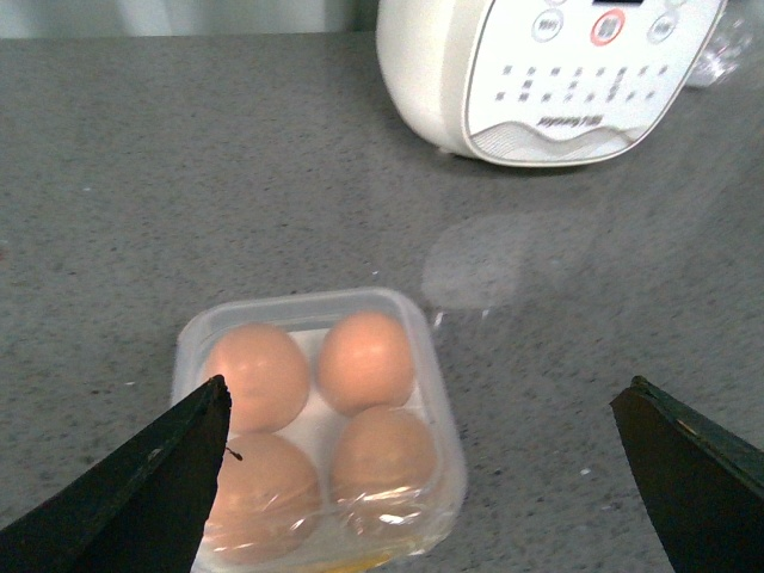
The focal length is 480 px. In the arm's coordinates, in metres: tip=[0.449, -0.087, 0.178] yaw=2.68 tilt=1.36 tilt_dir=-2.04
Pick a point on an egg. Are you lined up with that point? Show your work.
Egg: pixel (364, 369)
Spot straight below the gripper: (397, 536)
Error right in the picture ≈ -0.013 m
Error up in the picture ≈ 0.053 m
Picture right, in the arm's axes = (cos(yaw), sin(yaw)) = (cos(2.68), sin(2.68)) = (-0.895, 0.445)
Picture up, in the arm's axes = (-sin(yaw), cos(yaw)) = (-0.445, -0.895)
Move = error right * picture right + error up * picture up = -0.013 * (-0.895, 0.445) + 0.053 * (-0.445, -0.895) = (-0.012, -0.053) m
Target = tip + move = (0.449, -0.087) + (-0.012, -0.053) = (0.437, -0.140) m
Distance to move = sqrt((-0.012)^2 + (-0.053)^2) = 0.054 m
Lined up (within 0.02 m)? 0.054 >= 0.02, so no
